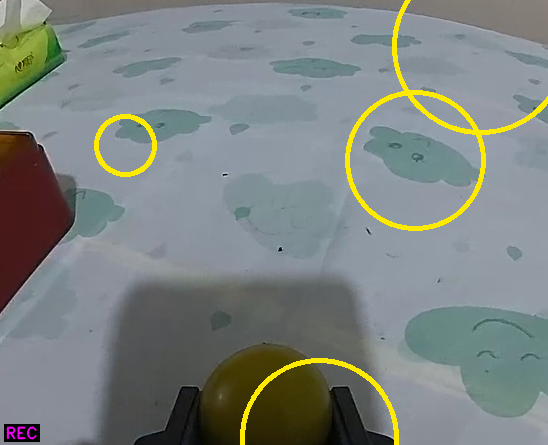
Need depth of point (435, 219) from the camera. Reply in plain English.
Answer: Point (435, 219) is at a depth of 7.2 inches.
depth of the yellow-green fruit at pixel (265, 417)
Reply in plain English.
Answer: In this image, the depth of the yellow-green fruit at pixel (265, 417) is roughly 3.6 inches.
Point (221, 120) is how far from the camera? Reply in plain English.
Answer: The camera sees point (221, 120) at a depth of 10.5 inches.
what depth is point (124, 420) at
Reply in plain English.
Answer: The depth of point (124, 420) is 4.8 inches.
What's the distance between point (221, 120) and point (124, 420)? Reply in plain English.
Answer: The distance separating point (221, 120) and point (124, 420) is roughly 7.7 inches.
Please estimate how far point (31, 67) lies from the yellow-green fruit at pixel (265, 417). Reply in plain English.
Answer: Straight-line distance, point (31, 67) to the yellow-green fruit at pixel (265, 417): 18.0 inches.
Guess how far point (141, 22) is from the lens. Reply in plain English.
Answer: From the lens, point (141, 22) is about 21.0 inches away.
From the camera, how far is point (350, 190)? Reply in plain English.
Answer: From the viewpoint of this photo, point (350, 190) is 8.0 inches away.
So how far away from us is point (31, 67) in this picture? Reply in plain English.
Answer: The z-distance from the camera to point (31, 67) is 15.6 inches.
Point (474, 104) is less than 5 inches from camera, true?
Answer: no
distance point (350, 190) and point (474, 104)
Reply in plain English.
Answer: distance from point (350, 190) to point (474, 104) is roughly 5.5 inches
